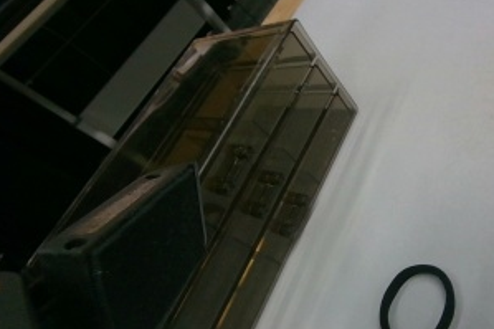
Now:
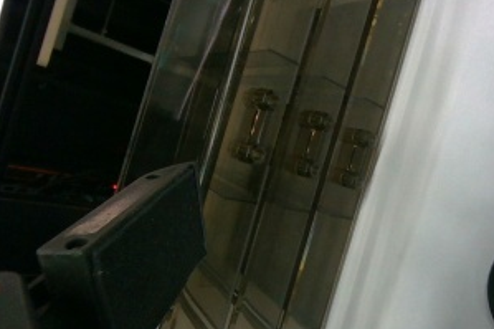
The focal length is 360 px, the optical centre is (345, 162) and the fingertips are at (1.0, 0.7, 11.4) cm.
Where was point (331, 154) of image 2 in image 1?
[276, 206]
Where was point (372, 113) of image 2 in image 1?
[310, 184]
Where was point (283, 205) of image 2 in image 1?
[233, 237]
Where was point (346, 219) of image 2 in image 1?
[276, 263]
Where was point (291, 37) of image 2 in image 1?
[268, 118]
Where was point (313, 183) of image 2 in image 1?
[260, 222]
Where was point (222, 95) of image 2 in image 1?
[215, 142]
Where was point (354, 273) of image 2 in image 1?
[274, 312]
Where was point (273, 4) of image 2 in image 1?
[262, 94]
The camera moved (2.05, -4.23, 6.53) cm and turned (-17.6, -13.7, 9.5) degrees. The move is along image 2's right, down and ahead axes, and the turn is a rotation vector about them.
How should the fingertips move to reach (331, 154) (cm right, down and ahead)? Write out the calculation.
Same point in image 1: (276, 206)
Lens distortion: small
With the camera's turn undone = (276, 206) rotated by (17.6, 13.7, -9.5) degrees = (362, 98)
Shift in y = 98 - 154 = -56 px
Pixels from centre = 98 - 162 = -64 px
Depth = (focal length · move down - pixels from centre · move ahead) / shift = (360 · (-4.23) - (-64) · 6.53) / (-56) = (-1522.8 - (-417.92)) / (-56) = -1104.88 / (-56) = 19.7 cm
Right of the camera = (x - centre x) · depth / focal length = (331 - 345) · 19.7 / 360 = -0.8 cm
Down from the camera = (y - centre y) · depth / focal length = (154 - 162) · 19.7 / 360 = -0.4 cm
From the fingertips = (right, down, depth) - fingertips = (-0.8, -0.4, 19.7) - (1.0, 0.7, 11.4) = (-1.8, -1.1, 8.3) cm
Between the fingers? no
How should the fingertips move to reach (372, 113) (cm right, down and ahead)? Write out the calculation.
Same point in image 1: (310, 184)
Lens distortion: small
With the camera's turn undone = (310, 184) rotated by (17.6, 13.7, -9.5) degrees = (392, 70)
Shift in y = 70 - 113 = -43 px
Pixels from centre = 70 - 162 = -92 px
Depth = (focal length · move down - pixels from centre · move ahead) / shift = (360 · (-4.23) - (-92) · 6.53) / (-43) = (-1522.8 - (-600.76)) / (-43) = -922.04 / (-43) = 21.4 cm
Right of the camera = (x - centre x) · depth / focal length = (372 - 345) · 21.4 / 360 = 1.6 cm
Down from the camera = (y - centre y) · depth / focal length = (113 - 162) · 21.4 / 360 = -2.9 cm
From the fingertips = (right, down, depth) - fingertips = (1.6, -2.9, 21.4) - (1.0, 0.7, 11.4) = (0.6, -3.6, 10.0) cm
Between the fingers? no
